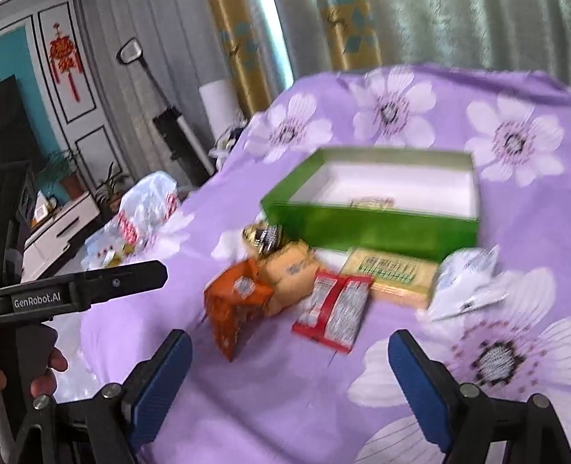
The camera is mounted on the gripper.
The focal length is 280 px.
Prompt: Which one's further back, the white packet at 465,284 or the spot at pixel 489,133? Answer in a sentence. Not visible? Then just say "missing".
Response: I think the spot at pixel 489,133.

Prompt: Camera-to-spot at pixel 161,355 range? Give it in inches. Roughly is fine. Answer in a sentence.
Response: Its depth is about 3 inches.

Prompt: Let me know the depth of the orange packet at 233,302. Give it in inches. Roughly is fine. Tell me briefly. Not visible? Then just say "missing".
Response: Depth: 10 inches.

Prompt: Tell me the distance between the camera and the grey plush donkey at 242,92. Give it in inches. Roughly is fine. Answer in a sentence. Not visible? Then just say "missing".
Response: missing

